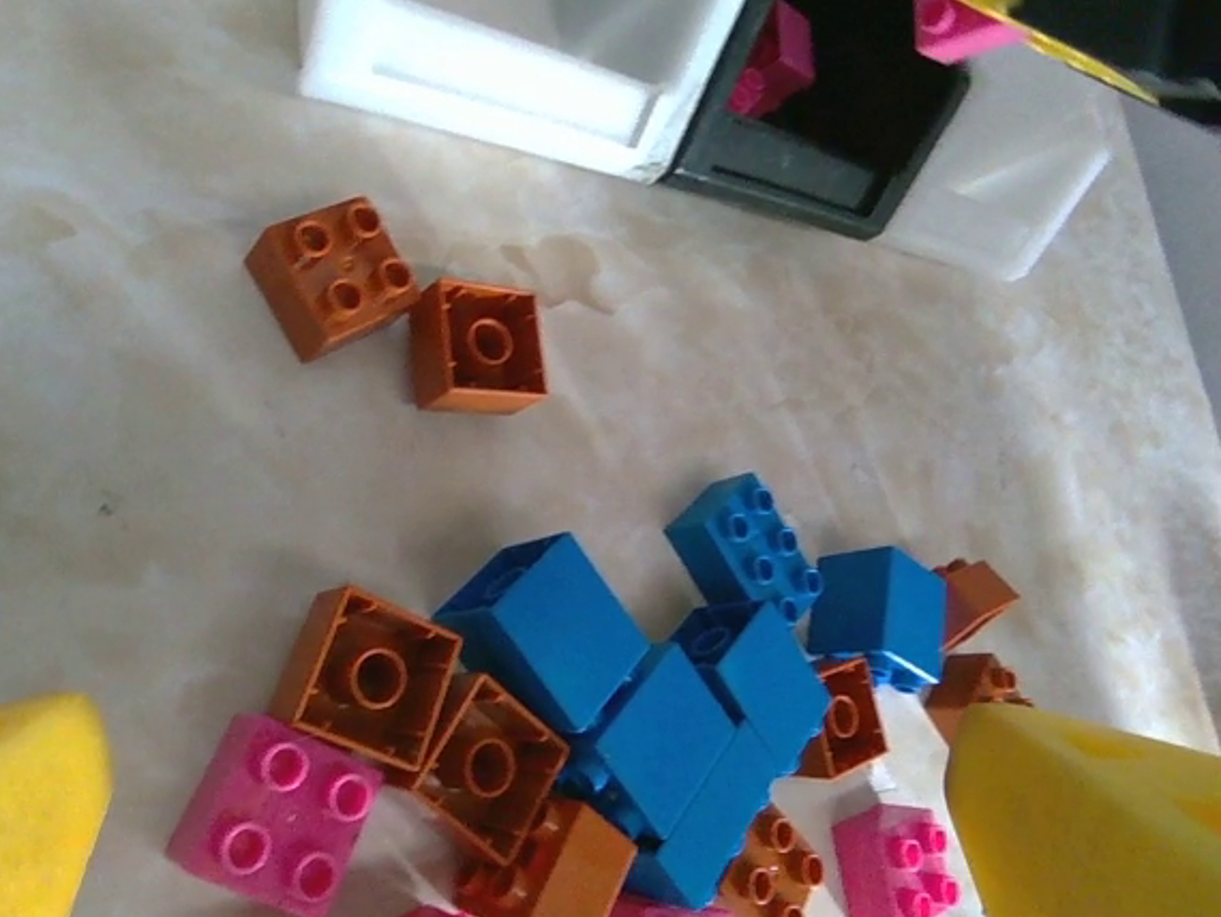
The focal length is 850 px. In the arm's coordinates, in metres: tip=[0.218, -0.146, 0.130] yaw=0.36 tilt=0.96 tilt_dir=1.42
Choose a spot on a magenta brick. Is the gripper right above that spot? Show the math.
Magenta brick: at (270, 823)
Spot straight below the gripper: (246, 735)
Offset right in the picture ≈ 0.007 m
Offset up in the picture ≈ -0.016 m
Picture right, in the arm's axes = (cos(yaw), sin(yaw)) = (cos(0.36), sin(0.36)) = (0.936, 0.352)
Picture up, in the arm's axes = (-sin(yaw), cos(yaw)) = (-0.352, 0.936)
Move = offset right × picture right + offset up × picture up = 0.007 × (0.936, 0.352) + (-0.016) × (-0.352, 0.936) = (0.012, -0.013) m
Target = tip + move = (0.218, -0.146) + (0.012, -0.013) = (0.230, -0.159) m
Length of the move = √(0.012² + (-0.013)²) = 0.018 m
Lined up (within 0.02 m)? 0.018 < 0.02, so yes
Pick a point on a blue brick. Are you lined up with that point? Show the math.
Blue brick: at (737, 547)
Spot straight below the gripper: (246, 735)
Offset right in the picture ≈ 0.148 m
Offset up in the picture ≈ 0.058 m
Picture right, in the arm's axes = (cos(yaw), sin(yaw)) = (cos(0.36), sin(0.36)) = (0.936, 0.352)
Picture up, in the arm's axes = (-sin(yaw), cos(yaw)) = (-0.352, 0.936)
Move = offset right × picture right + offset up × picture up = 0.148 × (0.936, 0.352) + 0.058 × (-0.352, 0.936) = (0.118, 0.106) m
Target = tip + move = (0.218, -0.146) + (0.118, 0.106) = (0.336, -0.040) m
Length of the move = √(0.118² + 0.106²) = 0.159 m
Lined up (within 0.02 m)? 0.159 ≥ 0.02, so no
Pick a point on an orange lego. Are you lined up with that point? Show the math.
Orange lego: at (328, 268)
Spot straight below the gripper: (246, 735)
Offset right in the picture ≈ 0.007 m
Offset up in the picture ≈ 0.110 m
Picture right, in the arm's axes = (cos(yaw), sin(yaw)) = (cos(0.36), sin(0.36)) = (0.936, 0.352)
Picture up, in the arm's axes = (-sin(yaw), cos(yaw)) = (-0.352, 0.936)
Move = offset right × picture right + offset up × picture up = 0.007 × (0.936, 0.352) + 0.110 × (-0.352, 0.936) = (-0.032, 0.105) m
Target = tip + move = (0.218, -0.146) + (-0.032, 0.105) = (0.186, -0.041) m
Length of the move = √((-0.032)² + 0.105²) = 0.110 m
Lined up (within 0.02 m)? 0.110 ≥ 0.02, so no
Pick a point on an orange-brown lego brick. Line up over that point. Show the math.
Orange-brown lego brick: at (371, 665)
Spot straight below the gripper: (246, 735)
Offset right in the picture ≈ 0.028 m
Offset up in the picture ≈ 0.015 m
Picture right, in the arm's axes = (cos(yaw), sin(yaw)) = (cos(0.36), sin(0.36)) = (0.936, 0.352)
Picture up, in the arm's axes = (-sin(yaw), cos(yaw)) = (-0.352, 0.936)
Move = offset right × picture right + offset up × picture up = 0.028 × (0.936, 0.352) + 0.015 × (-0.352, 0.936) = (0.021, 0.024) m
Target = tip + move = (0.218, -0.146) + (0.021, 0.024) = (0.239, -0.122) m
Length of the move = √(0.021² + 0.024²) = 0.032 m
Lined up to begin with (within 0.02 m)? 0.032 ≥ 0.02, so no
